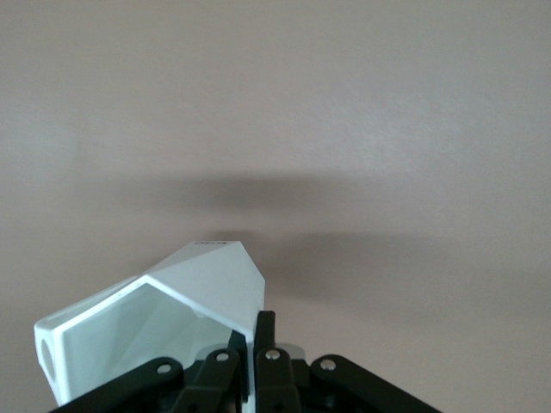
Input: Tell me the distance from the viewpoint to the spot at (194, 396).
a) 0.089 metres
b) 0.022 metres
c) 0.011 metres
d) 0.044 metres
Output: a) 0.089 metres
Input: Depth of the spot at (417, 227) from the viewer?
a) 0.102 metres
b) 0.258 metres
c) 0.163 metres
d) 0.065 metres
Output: b) 0.258 metres
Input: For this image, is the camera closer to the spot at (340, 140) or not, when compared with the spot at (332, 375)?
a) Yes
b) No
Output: b) No
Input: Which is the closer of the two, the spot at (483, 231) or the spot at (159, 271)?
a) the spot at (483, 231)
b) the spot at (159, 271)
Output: b) the spot at (159, 271)
